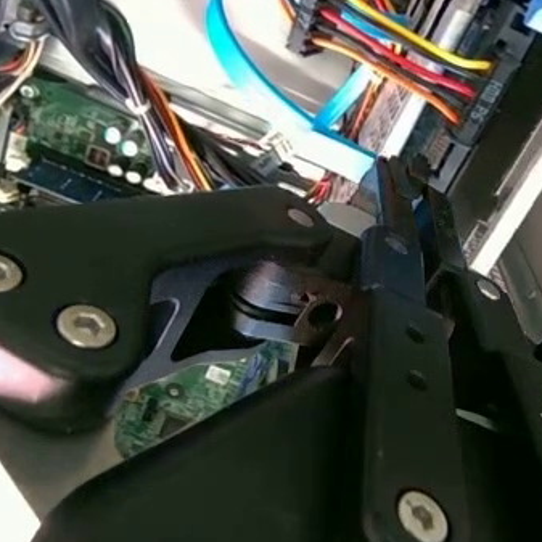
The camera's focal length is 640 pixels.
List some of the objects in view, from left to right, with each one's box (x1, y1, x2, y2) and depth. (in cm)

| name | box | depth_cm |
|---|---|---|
| green circuit board | [16, 77, 154, 183] | 30.8 |
| green circuit board | [114, 343, 296, 457] | 39.9 |

